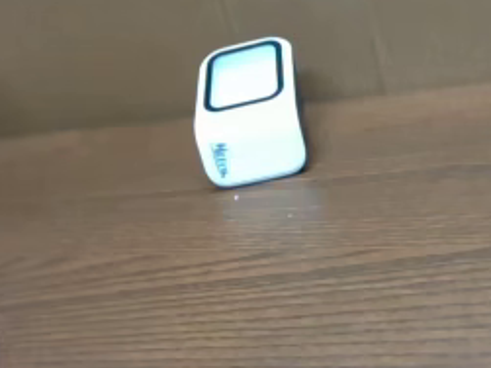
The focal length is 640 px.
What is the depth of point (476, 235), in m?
0.411
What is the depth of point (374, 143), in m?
0.564
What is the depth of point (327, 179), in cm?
52.6
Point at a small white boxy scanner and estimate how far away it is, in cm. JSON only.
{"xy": [247, 124], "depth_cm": 53.0}
